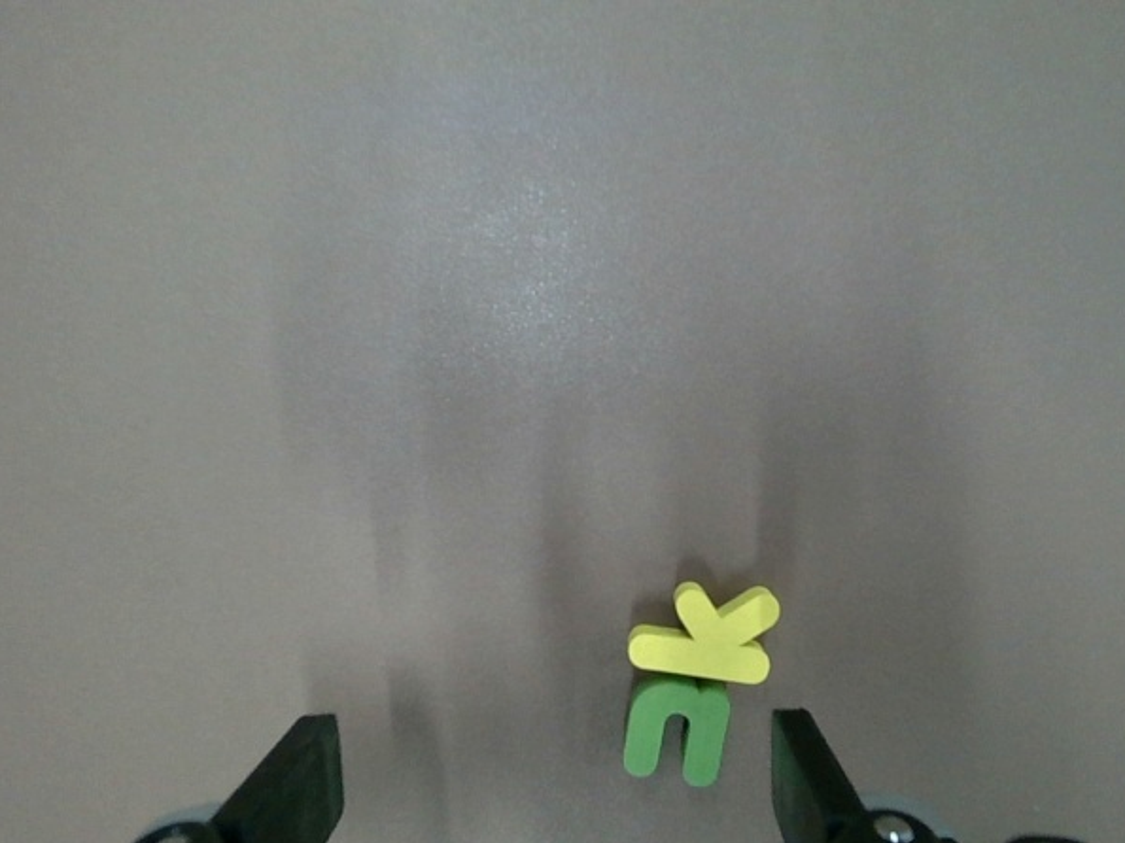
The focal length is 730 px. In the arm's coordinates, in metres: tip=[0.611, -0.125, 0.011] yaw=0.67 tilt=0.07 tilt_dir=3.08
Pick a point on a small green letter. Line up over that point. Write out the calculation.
Small green letter: at (662, 698)
Going straight down, the gripper lands at: (564, 693)
Gap right in the image ≈ 0.024 m
Gap up in the image ≈ 0.001 m
Image right, in the arm's axes = (cos(yaw), sin(yaw)) = (cos(0.67), sin(0.67)) = (0.784, 0.621)
Image up, in the arm's axes = (-sin(yaw), cos(yaw)) = (-0.621, 0.784)
Move = gap right × image right + gap up × image up = 0.024 × (0.784, 0.621) + 0.001 × (-0.621, 0.784) = (0.018, 0.016) m
Target = tip + move = (0.611, -0.125) + (0.018, 0.016) = (0.629, -0.109) m
Distance to move = √(0.018² + 0.016²) = 0.024 m
Lined up before the move (within 0.02 m)? 0.024 ≥ 0.02, so no
